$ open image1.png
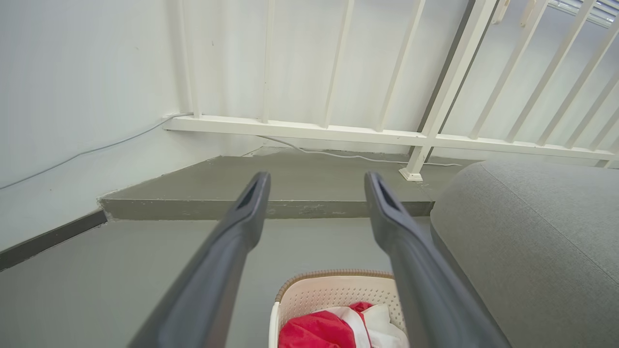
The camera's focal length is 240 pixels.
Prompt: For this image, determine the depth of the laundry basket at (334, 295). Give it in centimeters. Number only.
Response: 49.5

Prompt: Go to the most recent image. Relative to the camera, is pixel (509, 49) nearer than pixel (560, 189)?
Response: No.

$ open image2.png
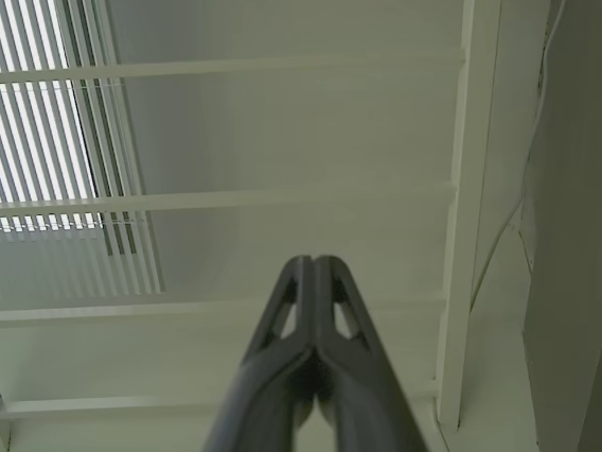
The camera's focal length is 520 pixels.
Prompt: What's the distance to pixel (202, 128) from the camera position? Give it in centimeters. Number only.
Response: 100.7

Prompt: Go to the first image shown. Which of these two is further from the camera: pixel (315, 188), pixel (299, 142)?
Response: pixel (299, 142)

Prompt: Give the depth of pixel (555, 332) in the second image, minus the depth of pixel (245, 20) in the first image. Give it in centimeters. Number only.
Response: 14.8

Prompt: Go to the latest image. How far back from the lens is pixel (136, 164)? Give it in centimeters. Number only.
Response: 93.3

